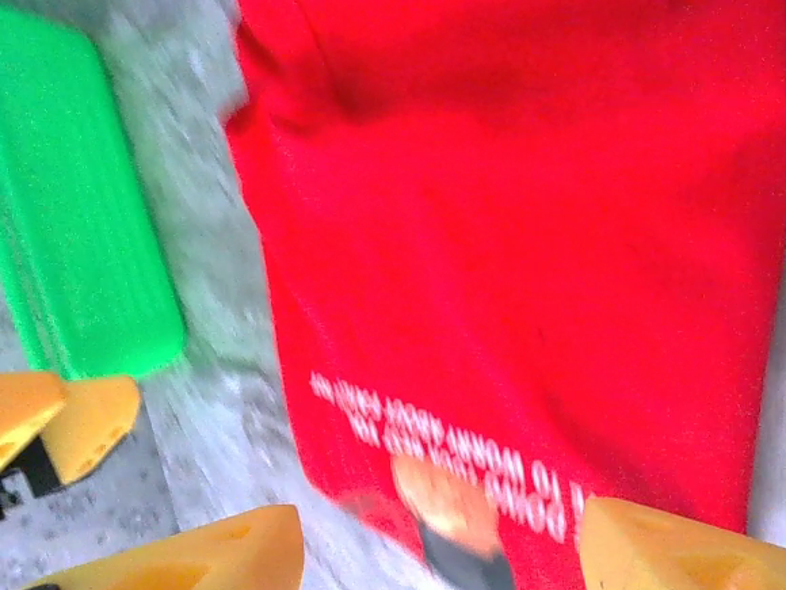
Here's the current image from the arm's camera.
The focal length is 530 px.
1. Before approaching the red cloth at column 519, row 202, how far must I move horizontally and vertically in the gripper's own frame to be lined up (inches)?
right 1.0 in, up 1.4 in
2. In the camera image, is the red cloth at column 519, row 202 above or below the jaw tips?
above
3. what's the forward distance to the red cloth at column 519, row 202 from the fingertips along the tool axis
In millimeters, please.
98 mm
